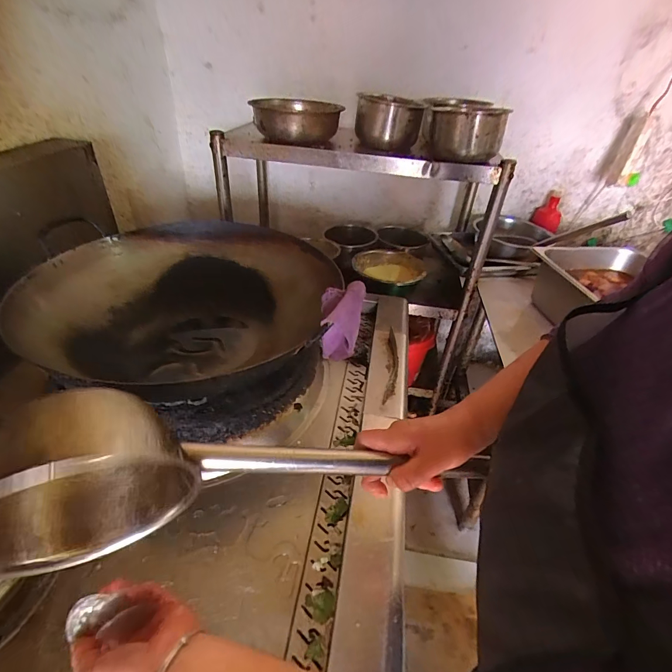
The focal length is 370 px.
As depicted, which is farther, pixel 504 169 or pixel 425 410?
pixel 425 410

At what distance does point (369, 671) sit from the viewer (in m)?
0.397

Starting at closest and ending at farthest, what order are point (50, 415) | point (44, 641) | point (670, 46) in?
point (50, 415) < point (44, 641) < point (670, 46)

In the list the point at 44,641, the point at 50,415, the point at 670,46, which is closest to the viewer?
the point at 50,415

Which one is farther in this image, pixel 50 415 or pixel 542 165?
pixel 542 165

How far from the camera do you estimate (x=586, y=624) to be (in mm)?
150

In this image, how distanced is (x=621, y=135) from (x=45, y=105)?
61.92 inches

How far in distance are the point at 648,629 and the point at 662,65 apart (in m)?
1.499

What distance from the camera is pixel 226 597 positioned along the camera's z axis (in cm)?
47.6

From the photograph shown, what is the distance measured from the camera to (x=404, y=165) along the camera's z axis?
94.9 cm

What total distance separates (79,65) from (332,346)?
3.103ft

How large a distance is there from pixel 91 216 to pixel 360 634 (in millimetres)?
915

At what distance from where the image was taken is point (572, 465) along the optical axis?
0.205 m

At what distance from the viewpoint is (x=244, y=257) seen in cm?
84.9

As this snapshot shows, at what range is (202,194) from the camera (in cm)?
145.8

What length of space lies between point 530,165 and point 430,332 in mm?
660

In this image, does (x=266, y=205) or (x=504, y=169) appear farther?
(x=266, y=205)

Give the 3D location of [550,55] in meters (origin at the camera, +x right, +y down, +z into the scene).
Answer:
(0.611, -0.800, 1.063)

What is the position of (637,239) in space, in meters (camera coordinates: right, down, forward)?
(1.067, -0.343, 1.321)

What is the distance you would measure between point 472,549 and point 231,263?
3.871 ft

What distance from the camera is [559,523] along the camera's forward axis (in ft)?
0.618

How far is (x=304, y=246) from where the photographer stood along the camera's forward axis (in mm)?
818

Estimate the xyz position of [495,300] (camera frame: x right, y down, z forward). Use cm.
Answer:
(48.7, -10.8, 113.8)
